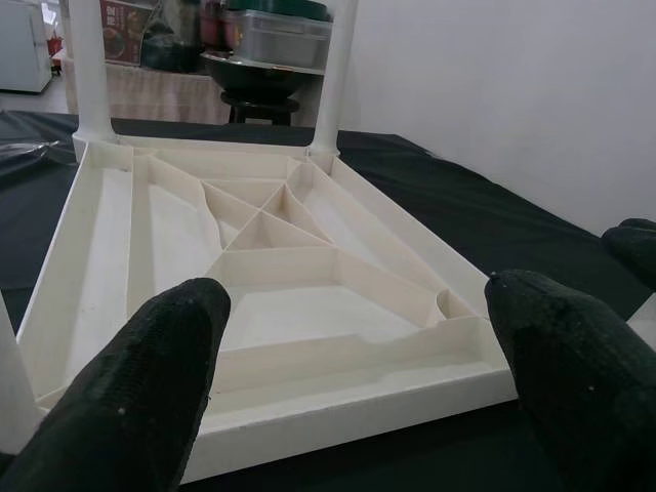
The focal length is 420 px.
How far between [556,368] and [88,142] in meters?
0.561

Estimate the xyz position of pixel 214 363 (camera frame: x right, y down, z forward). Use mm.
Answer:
(-26, 27, 93)

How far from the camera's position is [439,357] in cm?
27.8

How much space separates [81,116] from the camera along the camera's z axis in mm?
524

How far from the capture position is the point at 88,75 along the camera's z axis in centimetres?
50.2

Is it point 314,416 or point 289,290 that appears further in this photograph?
point 289,290

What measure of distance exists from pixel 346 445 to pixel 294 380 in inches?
1.79

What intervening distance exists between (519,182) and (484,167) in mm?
79

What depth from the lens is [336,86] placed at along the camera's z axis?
607mm

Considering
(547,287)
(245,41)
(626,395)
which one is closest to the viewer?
(626,395)

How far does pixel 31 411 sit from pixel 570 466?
181mm

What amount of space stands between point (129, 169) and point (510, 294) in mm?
507

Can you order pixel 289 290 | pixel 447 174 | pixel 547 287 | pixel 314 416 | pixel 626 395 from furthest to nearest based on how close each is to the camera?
1. pixel 447 174
2. pixel 289 290
3. pixel 314 416
4. pixel 547 287
5. pixel 626 395

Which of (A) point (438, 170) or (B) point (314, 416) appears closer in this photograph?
(B) point (314, 416)

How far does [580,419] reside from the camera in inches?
2.72

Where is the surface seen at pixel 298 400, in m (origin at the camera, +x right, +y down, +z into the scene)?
(-0.018, 0.086, 0.228)

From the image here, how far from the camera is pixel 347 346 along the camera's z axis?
0.805 feet

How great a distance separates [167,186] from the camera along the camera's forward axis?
0.468 metres

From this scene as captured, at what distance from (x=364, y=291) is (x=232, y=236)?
0.432 ft

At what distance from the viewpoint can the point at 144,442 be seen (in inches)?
2.45

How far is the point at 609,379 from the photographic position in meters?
0.064

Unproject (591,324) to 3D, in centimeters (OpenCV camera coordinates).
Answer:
(4.3, 1.4, 7.0)

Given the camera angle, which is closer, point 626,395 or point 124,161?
point 626,395
